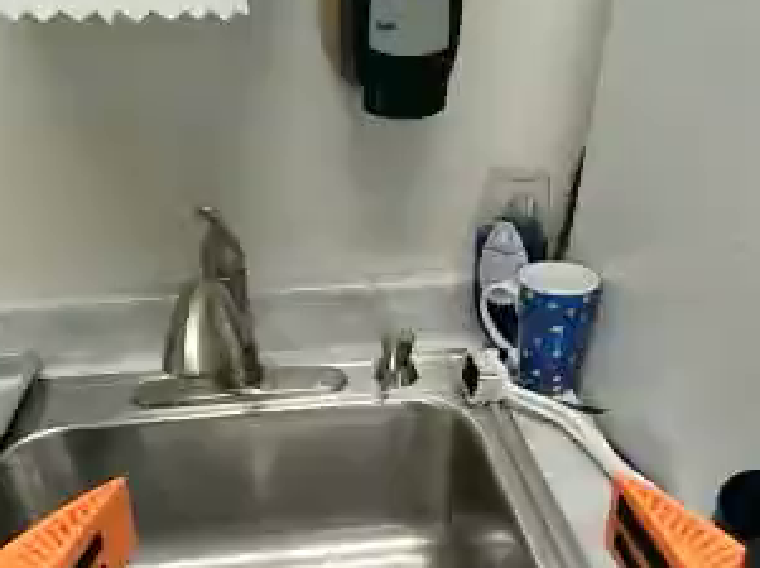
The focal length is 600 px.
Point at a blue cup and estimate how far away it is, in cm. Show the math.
Location: (551, 296)
Opposite edges: (519, 378), (551, 261)
Span in the image = √((551 - 519)² + (378 - 261)²) = 121 px
True span ≈ 13.9 cm
Depth = focal length × true span / span in the image = 600 × 13.9 / 121 = 68.9 cm
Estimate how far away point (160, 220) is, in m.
0.725
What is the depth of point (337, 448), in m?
0.733
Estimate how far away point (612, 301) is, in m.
0.645
